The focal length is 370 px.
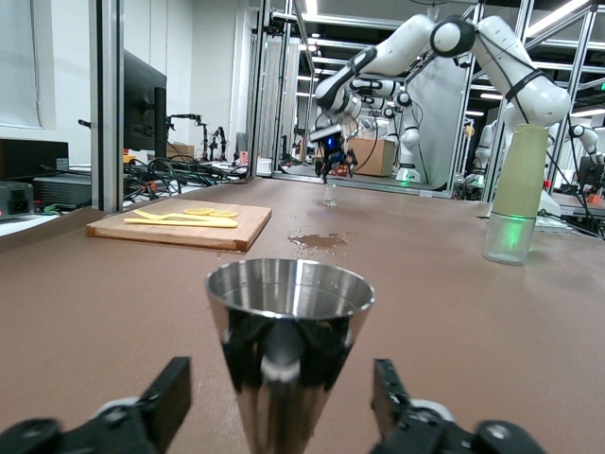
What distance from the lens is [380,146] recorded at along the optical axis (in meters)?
3.151

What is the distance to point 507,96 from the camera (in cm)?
99.8

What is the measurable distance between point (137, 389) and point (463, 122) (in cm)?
246.3

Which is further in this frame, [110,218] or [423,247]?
[423,247]

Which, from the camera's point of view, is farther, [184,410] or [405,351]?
[405,351]

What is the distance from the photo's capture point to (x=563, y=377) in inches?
11.32

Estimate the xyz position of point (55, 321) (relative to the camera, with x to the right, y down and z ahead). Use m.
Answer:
(-0.202, 0.073, 0.293)

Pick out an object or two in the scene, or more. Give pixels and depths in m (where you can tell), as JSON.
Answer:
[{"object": "glass cup", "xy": [331, 196]}, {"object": "olive-green bottle", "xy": [515, 189], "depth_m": 0.606}, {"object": "steel jigger", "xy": [288, 345], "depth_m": 0.095}]

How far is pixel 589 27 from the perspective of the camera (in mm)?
2084

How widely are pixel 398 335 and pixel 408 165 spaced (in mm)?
2801

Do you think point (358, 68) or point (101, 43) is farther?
point (358, 68)

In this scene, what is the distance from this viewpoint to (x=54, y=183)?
688mm

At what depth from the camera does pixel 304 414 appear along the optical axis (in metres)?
0.109

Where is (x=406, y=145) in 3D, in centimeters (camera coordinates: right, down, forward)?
(80.8, -69.1, 294.9)

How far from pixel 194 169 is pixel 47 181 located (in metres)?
0.855

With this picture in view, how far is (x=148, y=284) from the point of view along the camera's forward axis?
38.5cm

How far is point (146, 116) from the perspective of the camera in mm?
1347

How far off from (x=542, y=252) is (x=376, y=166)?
2.500 metres
